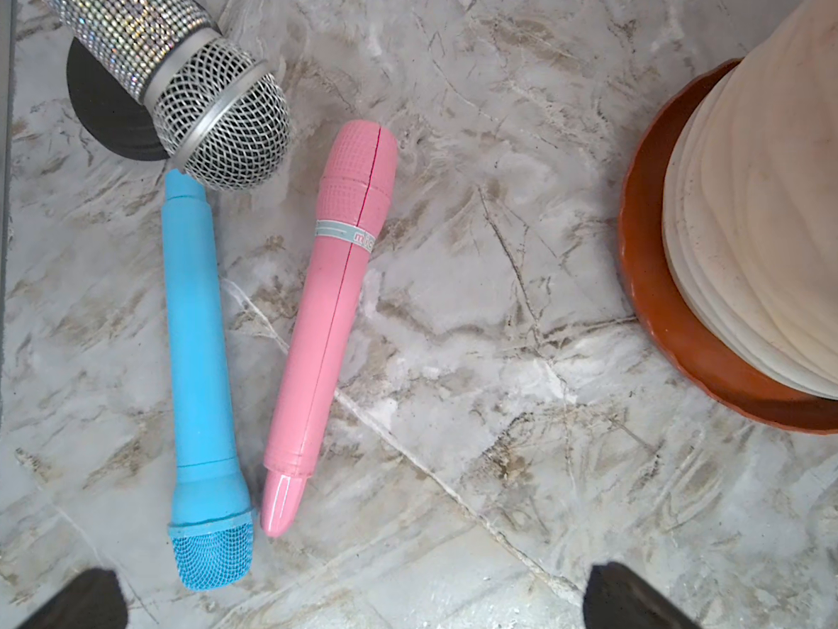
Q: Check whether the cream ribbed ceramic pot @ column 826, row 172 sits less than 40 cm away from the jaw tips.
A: yes
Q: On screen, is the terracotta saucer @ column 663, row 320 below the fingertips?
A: no
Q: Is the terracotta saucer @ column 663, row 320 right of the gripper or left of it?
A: right
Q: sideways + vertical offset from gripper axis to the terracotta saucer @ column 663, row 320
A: right by 19.1 cm, then down by 4.5 cm
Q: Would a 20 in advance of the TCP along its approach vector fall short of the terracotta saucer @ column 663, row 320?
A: no
